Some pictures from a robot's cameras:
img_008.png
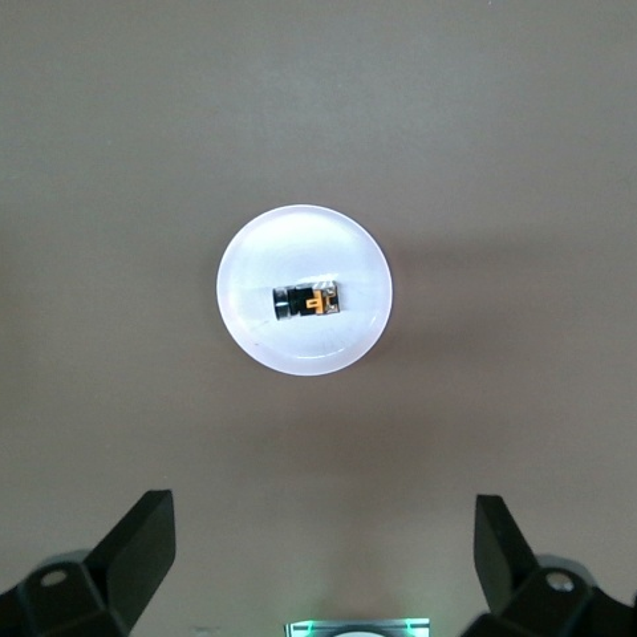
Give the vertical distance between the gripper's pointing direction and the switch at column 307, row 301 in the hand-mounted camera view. Up by 3.6cm.
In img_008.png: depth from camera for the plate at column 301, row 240 54.1cm.
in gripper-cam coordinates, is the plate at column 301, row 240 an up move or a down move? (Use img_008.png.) Up.
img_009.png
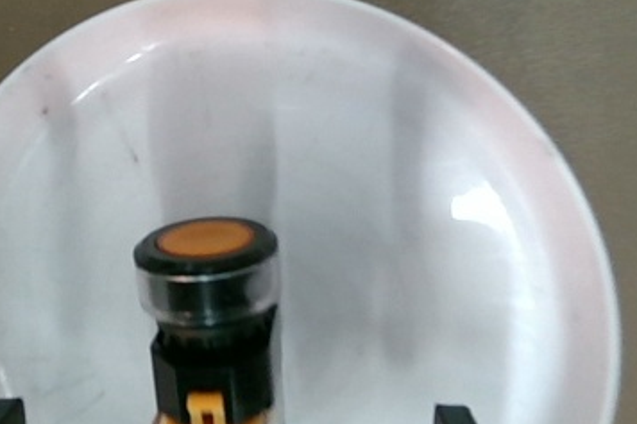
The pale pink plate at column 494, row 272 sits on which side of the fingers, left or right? Right.
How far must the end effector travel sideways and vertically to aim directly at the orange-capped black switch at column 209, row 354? Left by 0.6cm, then up by 1.6cm.
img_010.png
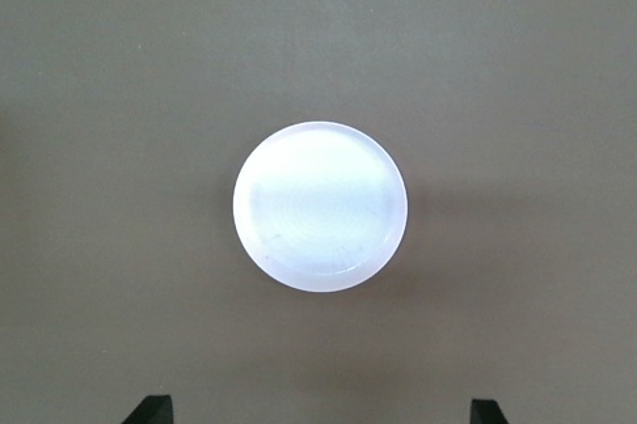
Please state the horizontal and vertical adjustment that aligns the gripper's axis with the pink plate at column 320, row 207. Left by 2.8cm, then up by 3.6cm.
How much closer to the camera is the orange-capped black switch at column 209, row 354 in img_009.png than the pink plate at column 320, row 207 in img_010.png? 39.2cm.
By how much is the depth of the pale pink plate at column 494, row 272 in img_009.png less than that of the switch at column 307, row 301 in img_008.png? 34.3cm.
